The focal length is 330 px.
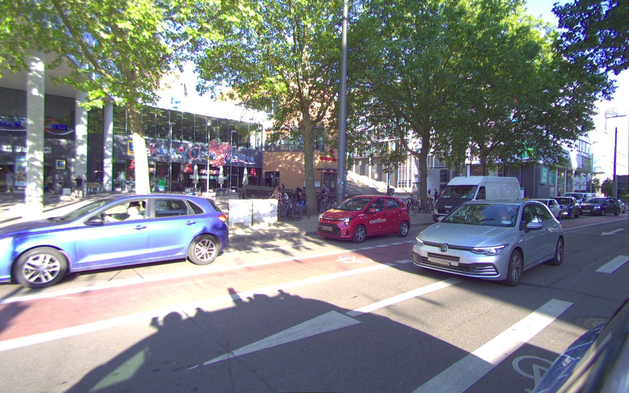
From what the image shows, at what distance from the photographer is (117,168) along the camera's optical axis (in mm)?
35456

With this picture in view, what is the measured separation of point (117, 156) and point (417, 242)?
124ft

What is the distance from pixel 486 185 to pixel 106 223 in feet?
51.1

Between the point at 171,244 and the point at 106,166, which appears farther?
the point at 106,166

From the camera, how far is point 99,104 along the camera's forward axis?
11.0 metres

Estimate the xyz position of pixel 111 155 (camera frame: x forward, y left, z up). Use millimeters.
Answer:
(35078, 21393, 3840)

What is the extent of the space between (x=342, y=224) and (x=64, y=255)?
693 cm

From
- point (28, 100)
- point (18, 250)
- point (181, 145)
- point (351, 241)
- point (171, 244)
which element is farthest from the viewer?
point (181, 145)

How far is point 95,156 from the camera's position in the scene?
34334 mm

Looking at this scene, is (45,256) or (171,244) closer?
(45,256)

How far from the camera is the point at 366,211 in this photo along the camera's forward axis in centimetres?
1061

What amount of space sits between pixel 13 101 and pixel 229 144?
75.3 ft

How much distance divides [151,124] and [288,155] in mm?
21911

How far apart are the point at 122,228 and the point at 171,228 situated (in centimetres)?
84

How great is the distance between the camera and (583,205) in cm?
2584

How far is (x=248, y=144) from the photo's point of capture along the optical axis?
45.1m

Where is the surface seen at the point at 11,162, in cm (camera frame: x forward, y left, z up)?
(2766, 2541, 246)

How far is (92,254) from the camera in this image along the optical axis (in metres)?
5.53

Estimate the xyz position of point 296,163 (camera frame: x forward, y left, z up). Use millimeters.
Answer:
(45058, 1880, 3877)

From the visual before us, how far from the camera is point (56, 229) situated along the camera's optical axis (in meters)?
5.30

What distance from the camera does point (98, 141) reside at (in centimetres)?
3447

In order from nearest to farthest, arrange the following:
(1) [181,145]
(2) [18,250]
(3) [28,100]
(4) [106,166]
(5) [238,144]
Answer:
(2) [18,250], (3) [28,100], (4) [106,166], (1) [181,145], (5) [238,144]

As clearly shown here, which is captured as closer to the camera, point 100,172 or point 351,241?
point 351,241
